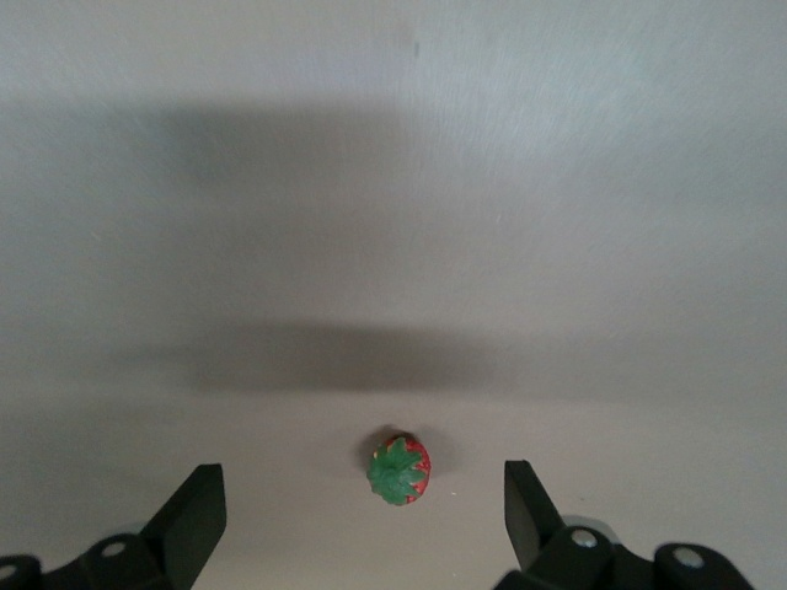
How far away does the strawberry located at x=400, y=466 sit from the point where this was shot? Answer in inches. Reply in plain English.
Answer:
Along the camera's viewing axis, the strawberry located at x=400, y=466 is 8.8 inches out.
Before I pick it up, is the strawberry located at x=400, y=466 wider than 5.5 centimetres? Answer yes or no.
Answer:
No
